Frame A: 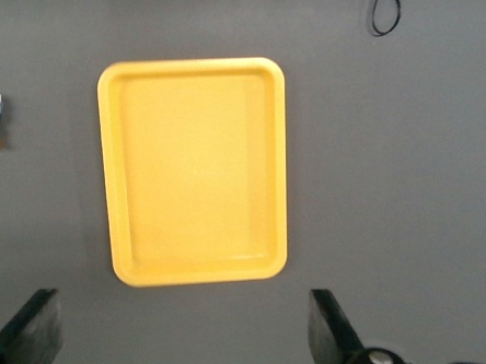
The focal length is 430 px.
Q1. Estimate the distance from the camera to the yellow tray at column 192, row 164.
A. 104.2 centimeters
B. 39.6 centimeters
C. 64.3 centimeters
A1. C. 64.3 centimeters

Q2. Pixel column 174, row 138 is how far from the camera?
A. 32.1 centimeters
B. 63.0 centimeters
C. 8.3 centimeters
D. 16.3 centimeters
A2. B. 63.0 centimeters

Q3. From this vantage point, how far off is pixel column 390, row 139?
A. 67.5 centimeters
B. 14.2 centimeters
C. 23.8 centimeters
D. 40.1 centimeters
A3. A. 67.5 centimeters

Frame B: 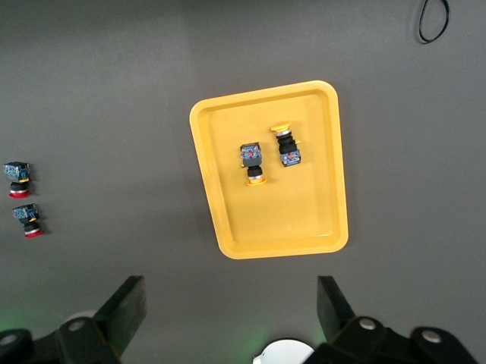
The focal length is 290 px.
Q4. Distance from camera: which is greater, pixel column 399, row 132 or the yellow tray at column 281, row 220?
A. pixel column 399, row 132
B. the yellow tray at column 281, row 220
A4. B. the yellow tray at column 281, row 220

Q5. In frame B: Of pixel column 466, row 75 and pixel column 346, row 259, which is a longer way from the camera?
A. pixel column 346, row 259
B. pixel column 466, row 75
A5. A. pixel column 346, row 259

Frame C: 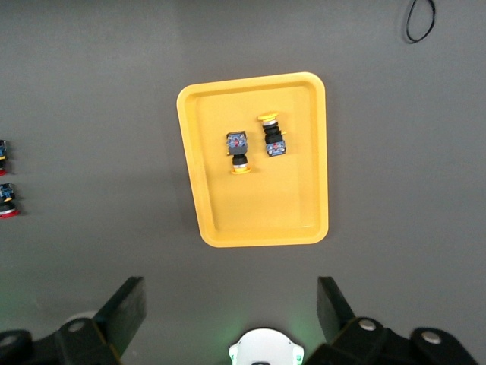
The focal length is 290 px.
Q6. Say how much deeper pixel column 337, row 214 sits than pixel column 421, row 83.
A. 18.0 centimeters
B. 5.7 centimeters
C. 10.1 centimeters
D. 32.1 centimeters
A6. C. 10.1 centimeters

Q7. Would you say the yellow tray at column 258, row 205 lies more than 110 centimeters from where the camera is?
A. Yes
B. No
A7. B. No

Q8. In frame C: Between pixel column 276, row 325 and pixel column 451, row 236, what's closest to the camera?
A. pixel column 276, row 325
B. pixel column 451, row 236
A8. B. pixel column 451, row 236

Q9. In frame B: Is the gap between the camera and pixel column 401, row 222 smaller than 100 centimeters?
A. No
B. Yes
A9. B. Yes

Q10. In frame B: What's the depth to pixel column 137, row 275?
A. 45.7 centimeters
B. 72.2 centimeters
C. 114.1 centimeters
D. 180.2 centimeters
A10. B. 72.2 centimeters

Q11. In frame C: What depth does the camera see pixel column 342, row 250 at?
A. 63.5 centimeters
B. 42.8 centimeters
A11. A. 63.5 centimeters

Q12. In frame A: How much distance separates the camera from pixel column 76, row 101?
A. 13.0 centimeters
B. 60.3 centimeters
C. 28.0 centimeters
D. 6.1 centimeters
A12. B. 60.3 centimeters

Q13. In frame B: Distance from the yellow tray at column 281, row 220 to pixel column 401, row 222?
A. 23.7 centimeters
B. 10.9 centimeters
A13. A. 23.7 centimeters

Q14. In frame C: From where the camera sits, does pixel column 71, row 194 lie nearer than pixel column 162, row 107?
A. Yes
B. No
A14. B. No

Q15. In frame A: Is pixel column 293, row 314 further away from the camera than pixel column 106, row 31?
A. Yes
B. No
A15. A. Yes

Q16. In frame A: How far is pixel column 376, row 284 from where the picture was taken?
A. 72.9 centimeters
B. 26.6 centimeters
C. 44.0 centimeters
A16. A. 72.9 centimeters

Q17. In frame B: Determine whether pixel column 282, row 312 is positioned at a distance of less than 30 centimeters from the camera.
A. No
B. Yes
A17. A. No

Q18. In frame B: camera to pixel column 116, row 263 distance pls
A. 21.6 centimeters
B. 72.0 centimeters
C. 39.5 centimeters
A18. B. 72.0 centimeters

